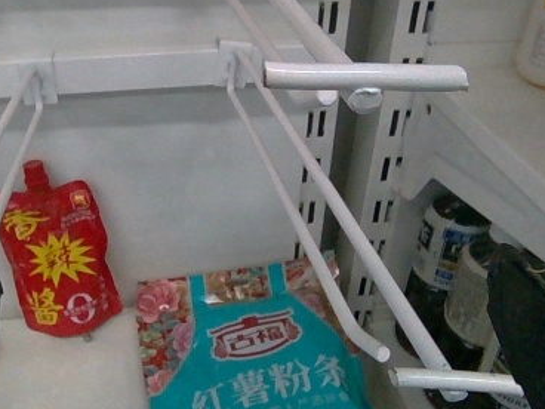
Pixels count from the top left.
Q: quick one: in the image, would the red pouch go down or up to get to the teal noodle packet?
A: Down
Q: Taking the red pouch as the reference point, is the teal noodle packet to the right or to the left in the picture?
A: Right
Q: Is the 5 centimetres opening of the gripper too small for the red pouch?
A: Yes
